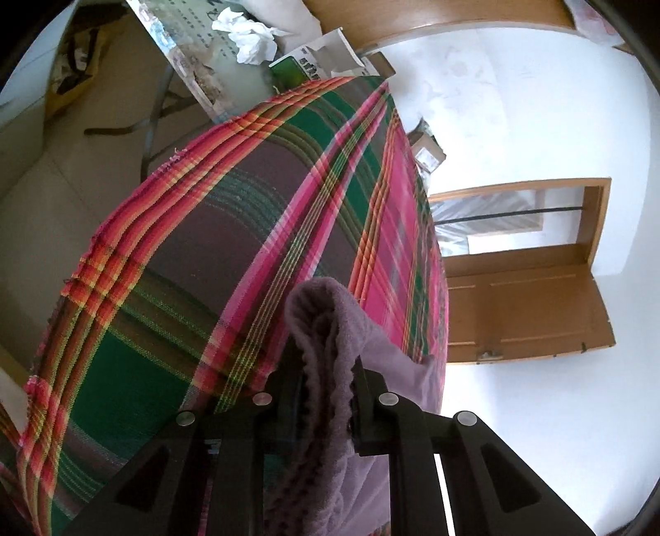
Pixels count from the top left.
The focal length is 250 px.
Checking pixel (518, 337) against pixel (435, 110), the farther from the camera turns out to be pixel (518, 337).
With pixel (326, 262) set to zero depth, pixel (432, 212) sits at 174.7 centimeters.
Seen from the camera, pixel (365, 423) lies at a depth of 6.9 centimeters.
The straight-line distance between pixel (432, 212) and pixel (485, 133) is 90.6 centimeters.
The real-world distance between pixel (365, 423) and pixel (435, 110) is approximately 149.8 centimeters.
